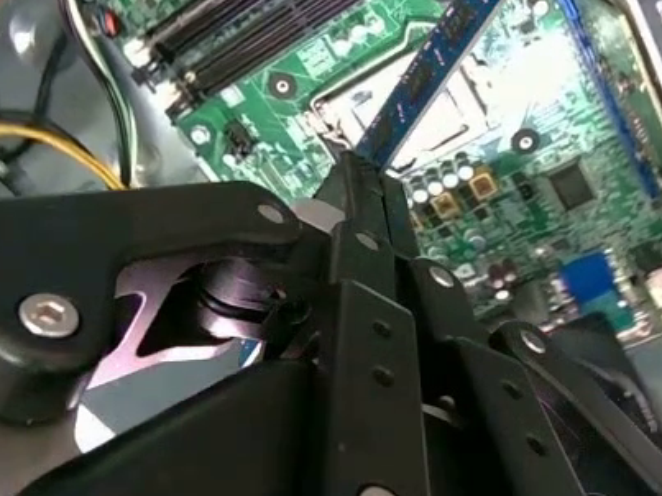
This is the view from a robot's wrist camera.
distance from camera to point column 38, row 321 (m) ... 0.072
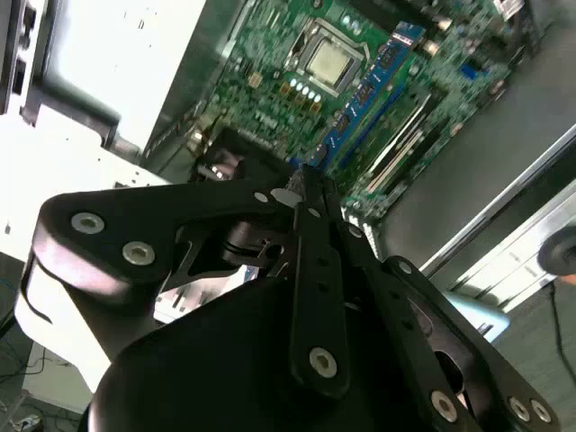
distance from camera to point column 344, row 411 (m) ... 0.066
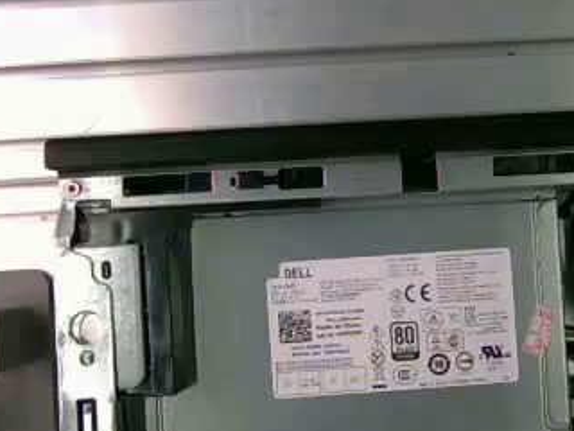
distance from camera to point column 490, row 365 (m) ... 0.217
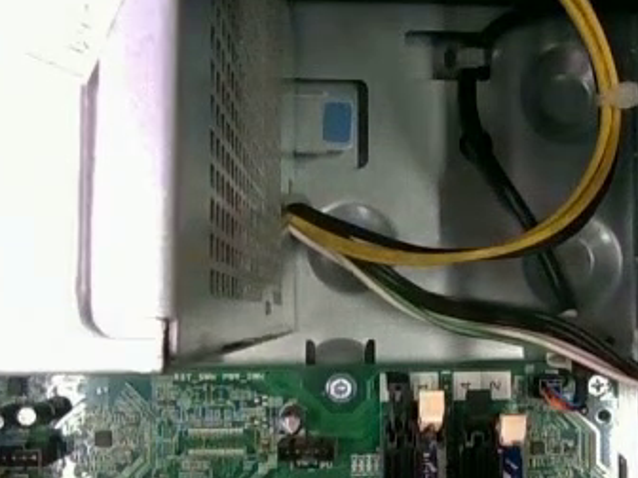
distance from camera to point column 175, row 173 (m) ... 0.072
